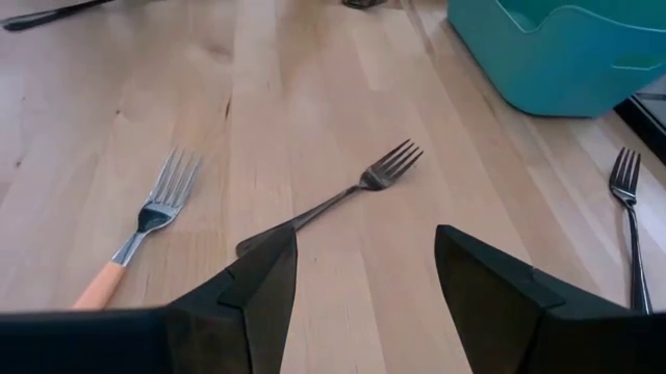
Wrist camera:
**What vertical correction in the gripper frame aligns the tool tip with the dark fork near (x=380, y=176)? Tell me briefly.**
Go 1.5 inches down.

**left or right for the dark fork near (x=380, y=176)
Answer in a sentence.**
Horizontally, the dark fork near (x=380, y=176) is offset from the gripper to the right.

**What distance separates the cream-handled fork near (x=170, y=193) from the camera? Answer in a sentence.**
The camera sees the cream-handled fork near (x=170, y=193) at a depth of 9.7 inches.

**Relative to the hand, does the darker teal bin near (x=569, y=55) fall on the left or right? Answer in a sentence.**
To reach the darker teal bin, the hand has to go right.

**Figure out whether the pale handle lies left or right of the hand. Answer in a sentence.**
Compared with the jaws, the pale handle is off to the left.

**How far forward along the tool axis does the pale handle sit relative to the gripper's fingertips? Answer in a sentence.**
Moving straight along its axis, the tool tip reaches the level of the pale handle after 2.5 inches.

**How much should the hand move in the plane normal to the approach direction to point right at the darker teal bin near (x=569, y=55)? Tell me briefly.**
The gripper should go 8.4 inches right and 2.4 inches up.

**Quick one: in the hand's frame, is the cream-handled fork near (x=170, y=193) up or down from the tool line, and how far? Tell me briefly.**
It's 1.4 inches down in the gripper's frame.

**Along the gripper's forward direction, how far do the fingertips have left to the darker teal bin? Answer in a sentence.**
Ignoring sideways offset, the darker teal bin is ahead of the fingertips along the approach axis by 9.8 inches.

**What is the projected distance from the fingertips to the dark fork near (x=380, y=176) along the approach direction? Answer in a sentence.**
Only counting the approach direction, the dark fork near (x=380, y=176) is forward of the fingertip plane by 7.1 inches.

